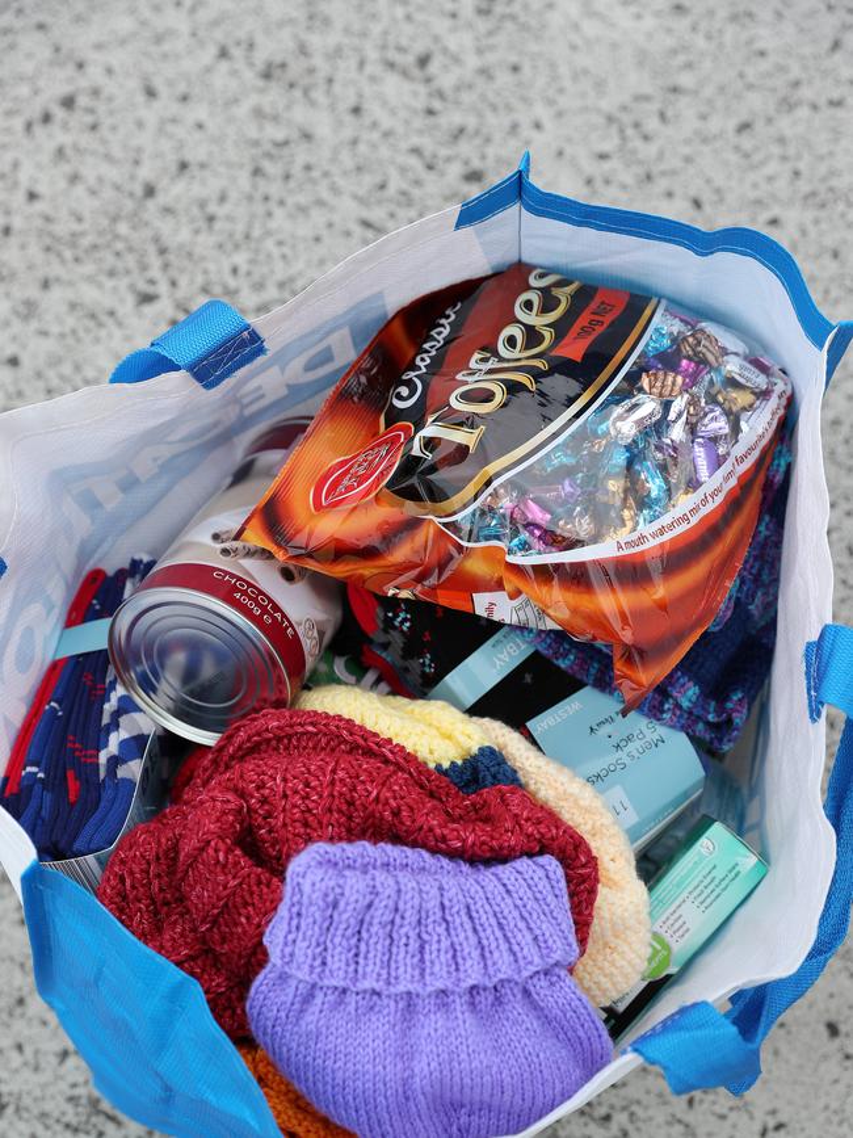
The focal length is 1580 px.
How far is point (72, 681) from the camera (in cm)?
86.8
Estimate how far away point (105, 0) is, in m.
1.100
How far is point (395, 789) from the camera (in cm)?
76.9
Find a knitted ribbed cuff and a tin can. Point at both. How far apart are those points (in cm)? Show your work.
Knitted ribbed cuff: at (417, 920), depth: about 72.9 cm
Tin can: at (225, 613), depth: about 81.8 cm
Offset across the image: about 17.1 cm
Depth offset = 81.8 - 72.9 = 8.9 cm
Total distance = sqrt(offset across the image^2 + depth offset^2) = sqrt(17.1^2 + 8.9^2) = 19.3 cm
